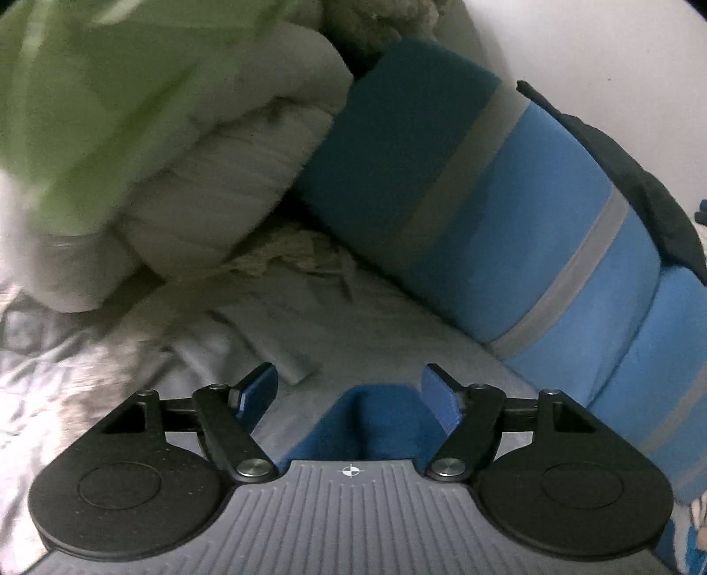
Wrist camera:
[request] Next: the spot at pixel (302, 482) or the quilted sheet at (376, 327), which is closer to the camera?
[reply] The spot at pixel (302, 482), by the look of it.
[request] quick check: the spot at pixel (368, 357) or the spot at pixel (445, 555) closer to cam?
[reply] The spot at pixel (445, 555), it seems.
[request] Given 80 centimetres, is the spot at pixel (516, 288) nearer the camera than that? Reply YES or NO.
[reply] YES
